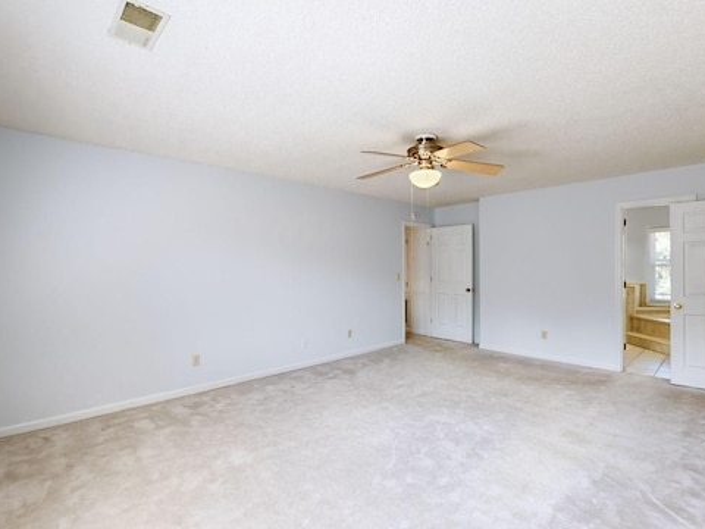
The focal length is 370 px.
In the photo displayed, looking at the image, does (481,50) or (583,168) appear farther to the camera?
(583,168)

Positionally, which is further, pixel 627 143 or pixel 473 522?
pixel 627 143

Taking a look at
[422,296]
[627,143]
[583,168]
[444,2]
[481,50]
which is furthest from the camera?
[422,296]

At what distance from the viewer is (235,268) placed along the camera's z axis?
4.18 meters

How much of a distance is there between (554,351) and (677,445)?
2.39m

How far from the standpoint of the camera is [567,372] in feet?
14.9

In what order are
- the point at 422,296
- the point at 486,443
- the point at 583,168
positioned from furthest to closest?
the point at 422,296
the point at 583,168
the point at 486,443

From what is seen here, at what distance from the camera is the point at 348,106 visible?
2490mm

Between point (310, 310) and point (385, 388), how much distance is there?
146 centimetres

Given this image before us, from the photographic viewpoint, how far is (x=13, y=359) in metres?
2.88

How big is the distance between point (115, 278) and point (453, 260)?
4.91 metres

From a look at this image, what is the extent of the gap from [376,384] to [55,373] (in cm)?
295

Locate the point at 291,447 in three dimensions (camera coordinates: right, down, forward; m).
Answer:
(-0.44, 1.32, 2.71)

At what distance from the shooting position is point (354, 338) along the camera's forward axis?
5.43 meters

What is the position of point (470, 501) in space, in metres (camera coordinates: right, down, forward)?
(0.66, 1.32, 2.10)

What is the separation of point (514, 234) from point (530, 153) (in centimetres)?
210

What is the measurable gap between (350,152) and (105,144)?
215cm

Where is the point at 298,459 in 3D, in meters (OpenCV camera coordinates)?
(-0.37, 1.33, 2.55)

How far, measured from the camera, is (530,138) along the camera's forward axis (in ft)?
10.3

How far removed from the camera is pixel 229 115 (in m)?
2.65

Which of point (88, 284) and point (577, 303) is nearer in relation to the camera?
point (88, 284)

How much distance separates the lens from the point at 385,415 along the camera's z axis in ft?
10.8

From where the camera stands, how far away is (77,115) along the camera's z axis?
8.59 feet
